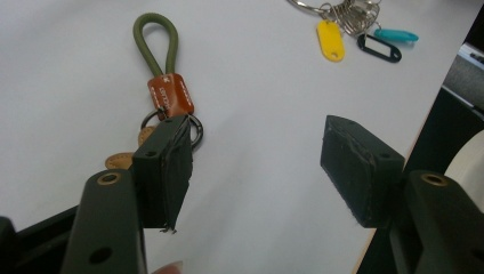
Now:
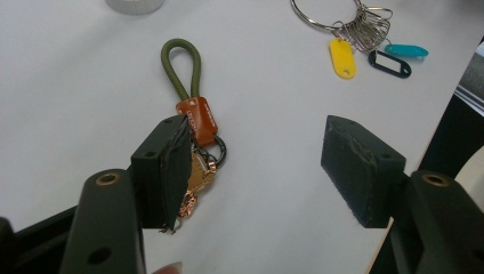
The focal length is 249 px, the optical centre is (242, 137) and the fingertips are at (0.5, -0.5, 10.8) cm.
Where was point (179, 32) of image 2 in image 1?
[155, 8]
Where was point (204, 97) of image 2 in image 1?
[180, 74]
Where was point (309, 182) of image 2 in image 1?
[305, 178]
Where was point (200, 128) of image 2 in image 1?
[174, 106]
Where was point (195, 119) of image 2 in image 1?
[169, 97]
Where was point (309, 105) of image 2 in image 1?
[296, 89]
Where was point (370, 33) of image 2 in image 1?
[359, 17]
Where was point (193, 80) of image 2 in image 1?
[168, 56]
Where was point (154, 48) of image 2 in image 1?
[127, 23]
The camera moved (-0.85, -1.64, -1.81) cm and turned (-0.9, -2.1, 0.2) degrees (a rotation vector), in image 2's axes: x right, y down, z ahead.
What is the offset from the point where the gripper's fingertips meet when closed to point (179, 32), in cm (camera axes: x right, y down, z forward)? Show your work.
Match in image 1: (155, 8)
Lens distortion: small
Corrected for the turn = (155, 8) rotated by (0.9, 2.1, -0.2) degrees = (164, 5)
Disparity in y = 5 - 32 = -27 px
Pixels from centre = 5 - 137 = -132 px
Depth = (focal length · move down - pixels from centre · move ahead) / disparity = (249 · (-1.64) - (-132) · (-1.81)) / (-27) = (-408.36 - 238.92) / (-27) = -647.28 / (-27) = 24.0 cm
Right of the camera = (x - centre x) · depth / focal length = (179 - 242) · 24.0 / 249 = -6.1 cm
Down from the camera = (y - centre y) · depth / focal length = (32 - 137) · 24.0 / 249 = -10.1 cm
From the fingertips = (right, down, depth) - fingertips = (-6.1, -10.1, 24.0) - (0.5, -0.5, 10.8) = (-6.6, -9.6, 13.2) cm
Between the fingers? no
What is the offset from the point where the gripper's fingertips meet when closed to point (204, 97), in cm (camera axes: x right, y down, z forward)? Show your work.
Match in image 1: (180, 74)
Lens distortion: small
Corrected for the turn = (180, 74) rotated by (0.9, 2.1, -0.2) degrees = (189, 71)
Disparity in y = 71 - 97 = -26 px
Pixels from centre = 71 - 137 = -66 px
Depth = (focal length · move down - pixels from centre · move ahead) / disparity = (249 · (-1.64) - (-66) · (-1.81)) / (-26) = (-408.36 - 119.46) / (-26) = -527.82 / (-26) = 20.3 cm
Right of the camera = (x - centre x) · depth / focal length = (204 - 242) · 20.3 / 249 = -3.1 cm
Down from the camera = (y - centre y) · depth / focal length = (97 - 137) · 20.3 / 249 = -3.3 cm
From the fingertips = (right, down, depth) - fingertips = (-3.1, -3.3, 20.3) - (0.5, -0.5, 10.8) = (-3.6, -2.8, 9.5) cm
Between the fingers? no
